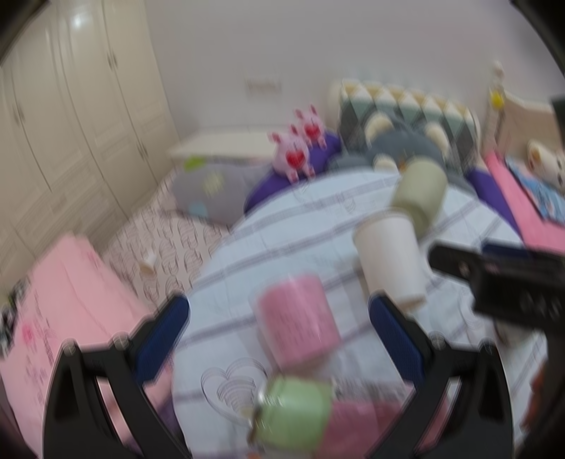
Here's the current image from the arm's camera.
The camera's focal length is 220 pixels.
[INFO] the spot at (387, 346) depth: 8.1 centimeters
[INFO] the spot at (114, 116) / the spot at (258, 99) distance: 107.7 centimeters
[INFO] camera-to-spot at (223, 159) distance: 112.9 centimeters
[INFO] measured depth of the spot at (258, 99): 118.1 centimeters
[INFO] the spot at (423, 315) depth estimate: 18.1 centimeters
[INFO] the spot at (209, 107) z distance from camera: 135.8 centimeters
